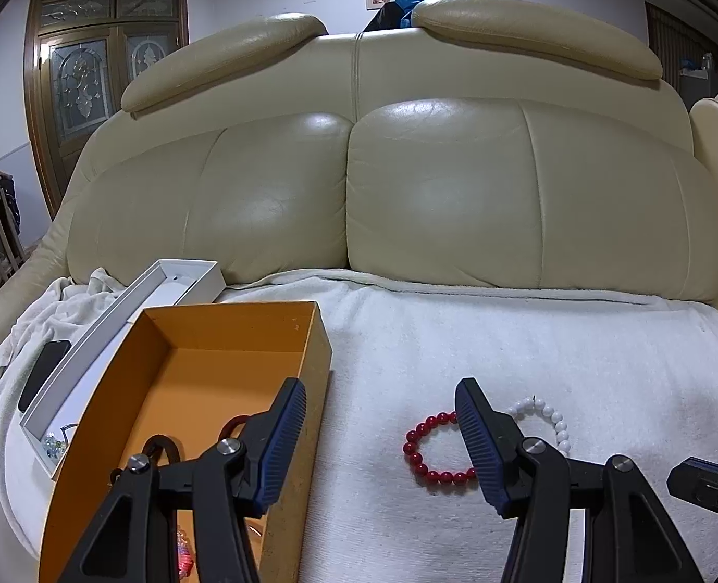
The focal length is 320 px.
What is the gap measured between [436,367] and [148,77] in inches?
33.22

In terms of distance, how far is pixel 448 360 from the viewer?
27.7 cm

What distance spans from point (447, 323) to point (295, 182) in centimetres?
28.3

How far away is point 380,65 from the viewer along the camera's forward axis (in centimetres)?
45.9

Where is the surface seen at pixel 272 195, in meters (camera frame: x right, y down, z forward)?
(-0.123, -0.135, 0.429)

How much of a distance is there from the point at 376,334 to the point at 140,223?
0.463 metres

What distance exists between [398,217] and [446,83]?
0.271m

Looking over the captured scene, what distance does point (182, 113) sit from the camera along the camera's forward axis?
53.9 centimetres

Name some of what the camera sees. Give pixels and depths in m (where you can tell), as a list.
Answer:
- white bead bracelet [535,404]
- black phone [45,372]
- open orange box [233,326]: 0.280 m
- red bead bracelet [415,458]
- long white box [118,320]: 0.361 m
- white towel [535,336]: 0.285 m

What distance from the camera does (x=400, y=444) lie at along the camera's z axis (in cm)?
21.2

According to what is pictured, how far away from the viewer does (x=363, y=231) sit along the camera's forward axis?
1.357 feet

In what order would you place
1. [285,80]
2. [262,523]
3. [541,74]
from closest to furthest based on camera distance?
[262,523] < [541,74] < [285,80]

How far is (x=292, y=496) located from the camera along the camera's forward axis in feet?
0.529

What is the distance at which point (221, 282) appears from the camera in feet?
1.341

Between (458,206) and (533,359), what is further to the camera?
(458,206)

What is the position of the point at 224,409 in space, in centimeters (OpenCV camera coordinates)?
(-11.9, 10.2, 24.8)

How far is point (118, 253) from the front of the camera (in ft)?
1.559

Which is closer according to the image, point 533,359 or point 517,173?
point 533,359
